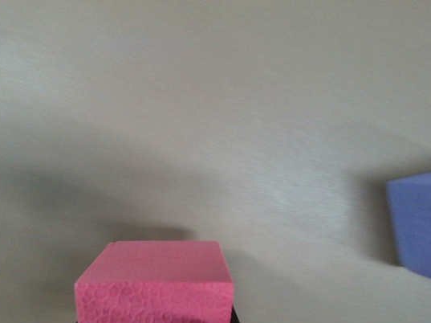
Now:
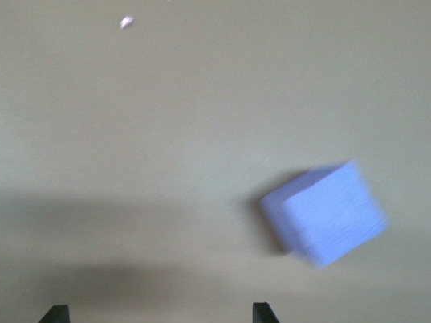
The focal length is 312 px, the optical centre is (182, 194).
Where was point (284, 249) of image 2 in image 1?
[398, 257]
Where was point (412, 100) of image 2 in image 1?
out of view
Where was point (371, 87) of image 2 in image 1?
out of view
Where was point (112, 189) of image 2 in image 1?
[198, 104]
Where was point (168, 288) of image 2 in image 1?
[231, 256]
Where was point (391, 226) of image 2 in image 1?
out of view
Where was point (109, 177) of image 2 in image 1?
[198, 87]
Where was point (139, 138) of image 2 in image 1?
[254, 45]
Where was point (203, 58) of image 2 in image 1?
out of view
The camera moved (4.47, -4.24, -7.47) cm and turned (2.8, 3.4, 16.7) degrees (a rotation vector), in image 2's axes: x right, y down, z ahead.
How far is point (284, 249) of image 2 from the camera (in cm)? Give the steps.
Same point in image 1: (398, 257)
Lens distortion: small
With the camera's turn undone = (398, 257) rotated by (-2.8, -3.4, -16.7) degrees = (384, 210)
Disparity in x = 384 - 284 = 100 px
Pixels from centre = 384 - 182 = 202 px
Depth = (focal length * move right - pixels from centre * move ahead) / disparity = (312 * 4.47 - 202 * (-7.47)) / 100 = (1394.64 - (-1508.94)) / 100 = 2903.58 / 100 = 29.0 cm
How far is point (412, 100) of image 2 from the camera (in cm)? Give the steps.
Same point in image 1: out of view, so can't triangulate
Estimated depth ~ 29.0 cm
